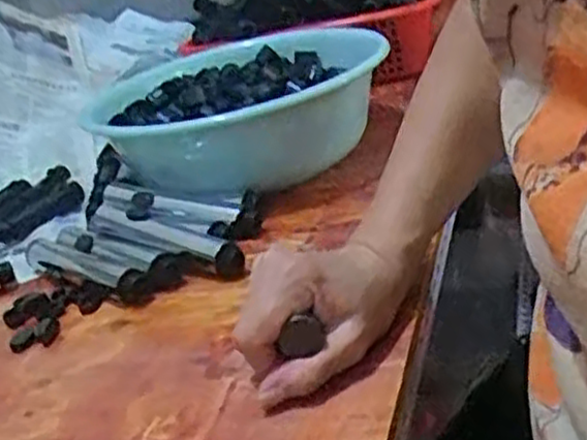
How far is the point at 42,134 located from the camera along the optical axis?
0.856 m

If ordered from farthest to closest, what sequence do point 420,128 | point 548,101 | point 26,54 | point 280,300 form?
point 26,54, point 420,128, point 280,300, point 548,101

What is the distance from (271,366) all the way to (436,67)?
225 millimetres

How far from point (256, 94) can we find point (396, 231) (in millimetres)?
334

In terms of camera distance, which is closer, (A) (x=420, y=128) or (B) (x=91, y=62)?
(A) (x=420, y=128)

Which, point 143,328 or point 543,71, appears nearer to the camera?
point 543,71

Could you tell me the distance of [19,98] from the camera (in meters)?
0.876

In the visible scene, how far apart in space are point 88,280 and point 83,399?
14.6 centimetres

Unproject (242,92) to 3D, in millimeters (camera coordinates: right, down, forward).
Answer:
(-51, -126, 789)

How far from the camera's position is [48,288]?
2.063 ft

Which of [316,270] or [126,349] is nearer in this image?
[316,270]

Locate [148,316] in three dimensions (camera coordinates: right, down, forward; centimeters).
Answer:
(-10.2, 6.8, 56.0)

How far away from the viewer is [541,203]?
0.312 metres

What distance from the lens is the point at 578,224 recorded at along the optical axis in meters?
0.298

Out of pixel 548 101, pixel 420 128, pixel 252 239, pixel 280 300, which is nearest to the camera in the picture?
pixel 548 101

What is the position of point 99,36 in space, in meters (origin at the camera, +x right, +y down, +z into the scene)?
(-0.258, -0.245, 1.060)

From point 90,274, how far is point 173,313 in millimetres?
96

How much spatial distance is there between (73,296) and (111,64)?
1.628 feet

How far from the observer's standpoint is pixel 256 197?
0.660 m

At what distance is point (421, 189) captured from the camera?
0.500 m

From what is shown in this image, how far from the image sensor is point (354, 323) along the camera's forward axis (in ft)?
1.455

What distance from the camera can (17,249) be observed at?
69.6 centimetres

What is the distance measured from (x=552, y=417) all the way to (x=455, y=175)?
6.20 inches
